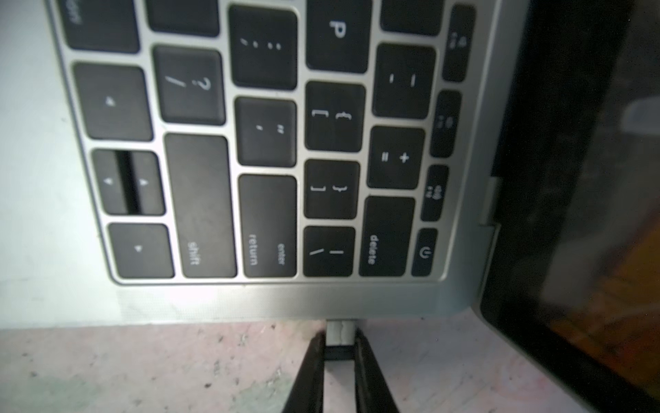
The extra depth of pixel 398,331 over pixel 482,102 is 33 mm.
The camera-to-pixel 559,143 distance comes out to 68 mm.
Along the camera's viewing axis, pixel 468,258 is 83 mm out.
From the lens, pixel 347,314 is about 85 mm away.
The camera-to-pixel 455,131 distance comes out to 70 mm.
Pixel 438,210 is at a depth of 77 mm.
